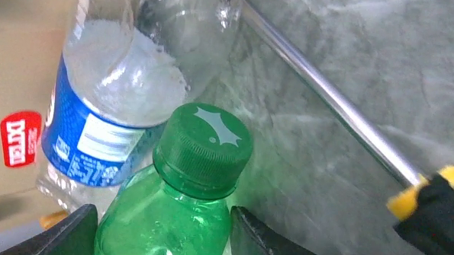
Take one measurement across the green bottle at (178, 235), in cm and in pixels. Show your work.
Real size ~ 4.9 cm
Endpoints: (110, 206), (223, 254)
Size in the image = sqrt((223 - 110)**2 + (254 - 206)**2) = 123 px
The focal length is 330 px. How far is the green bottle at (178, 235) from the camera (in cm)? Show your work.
Depth = focal length * real size / size in the image = 330 * 4.9 / 123 = 13.1 cm
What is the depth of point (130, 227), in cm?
12.2
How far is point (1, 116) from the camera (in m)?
0.191
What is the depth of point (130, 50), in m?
0.118
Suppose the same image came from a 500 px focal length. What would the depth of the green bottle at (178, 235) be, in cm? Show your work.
Depth = focal length * real size / size in the image = 500 * 4.9 / 123 = 19.9 cm
